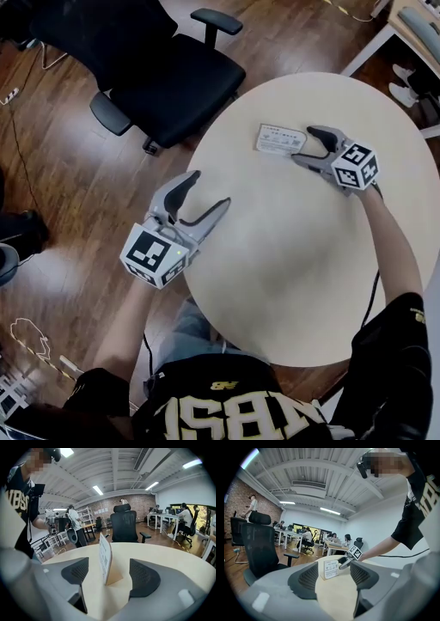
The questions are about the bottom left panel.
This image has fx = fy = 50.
| how much farther the spot at pixel column 63, row 543 is than the card stand at column 105, row 557 | 2.91 meters |
| how much farther the spot at pixel column 85, row 509 is than the spot at pixel column 137, row 534 | 1.26 meters |
| how much farther the spot at pixel column 154, row 509 is than the spot at pixel column 132, row 541 | 1.31 meters |
| how much farther the spot at pixel column 119, row 490 is than the spot at pixel column 117, row 522 | 2.26 meters |
| est. distance the spot at pixel column 154, row 509 to the card stand at column 105, row 557 | 3.56 meters |
| point-to-point distance the spot at pixel column 63, row 543–the spot at pixel column 137, row 534 | 4.75 meters |
